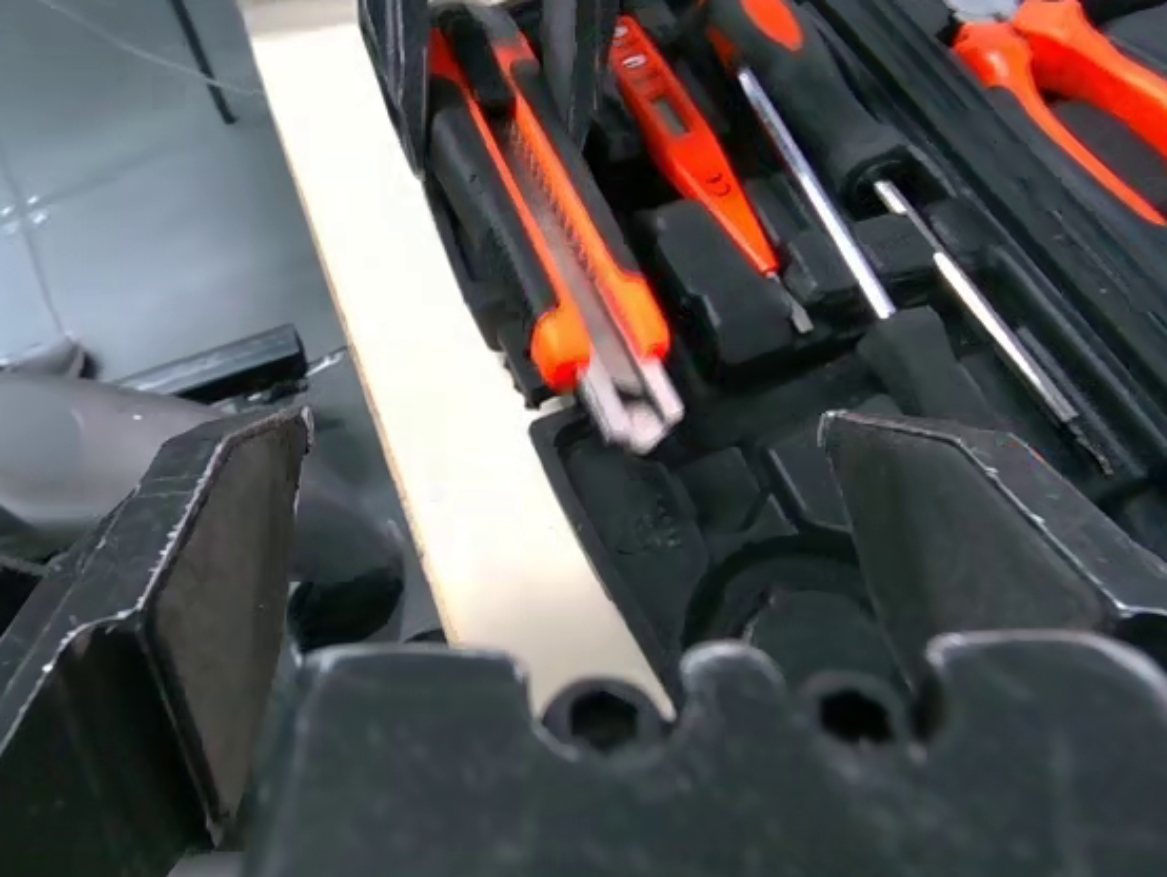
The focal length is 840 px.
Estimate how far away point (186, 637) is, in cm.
6.4
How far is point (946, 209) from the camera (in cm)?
22.0
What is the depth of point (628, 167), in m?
0.244
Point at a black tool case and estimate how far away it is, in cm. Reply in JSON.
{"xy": [717, 538], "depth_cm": 18.6}
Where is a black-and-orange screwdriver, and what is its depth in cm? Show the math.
Position in the image: (687, 154)
Endpoints: (683, 193), (730, 164)
Size in the image = sqrt((730 - 683)**2 + (193 - 164)**2) = 55 px
Actual size ~ 1.6 cm
Depth = focal length * actual size / size in the image = 840 * 1.6 / 55 = 24.4 cm
